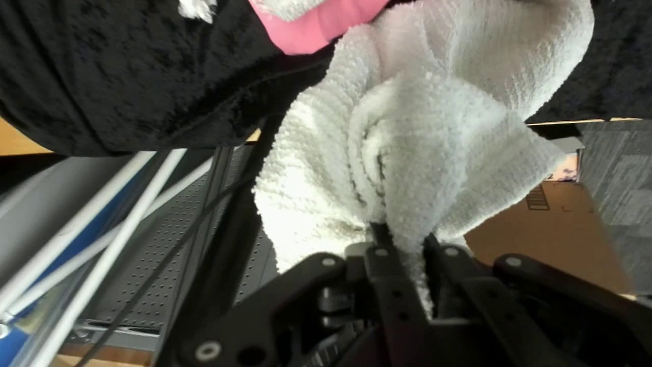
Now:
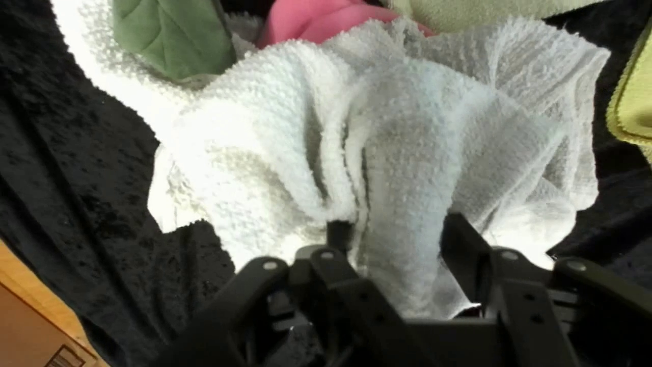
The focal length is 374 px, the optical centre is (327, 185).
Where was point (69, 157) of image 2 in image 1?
out of view
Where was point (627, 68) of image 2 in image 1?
out of view
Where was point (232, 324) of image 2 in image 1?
on the gripper
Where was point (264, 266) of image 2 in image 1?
on the gripper
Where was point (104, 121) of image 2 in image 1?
out of view
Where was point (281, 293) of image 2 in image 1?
on the gripper
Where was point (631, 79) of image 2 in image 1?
out of view
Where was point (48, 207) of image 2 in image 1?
out of view
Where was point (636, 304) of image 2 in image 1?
on the gripper
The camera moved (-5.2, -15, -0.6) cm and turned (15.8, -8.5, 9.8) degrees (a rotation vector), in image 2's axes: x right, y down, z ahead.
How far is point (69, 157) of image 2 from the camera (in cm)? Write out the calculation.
In image 1: out of view, so can't triangulate
Depth: about 31.2 cm
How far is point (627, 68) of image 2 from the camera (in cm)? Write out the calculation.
In image 1: out of view, so can't triangulate
Depth: about 20.2 cm
